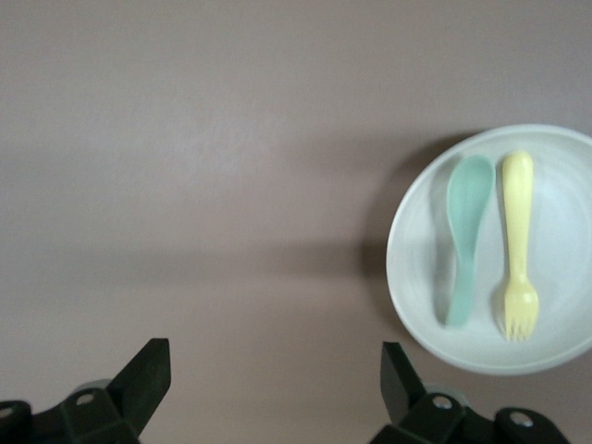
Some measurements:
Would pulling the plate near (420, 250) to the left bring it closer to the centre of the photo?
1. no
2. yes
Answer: 2
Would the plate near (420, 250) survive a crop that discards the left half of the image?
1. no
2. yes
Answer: 2
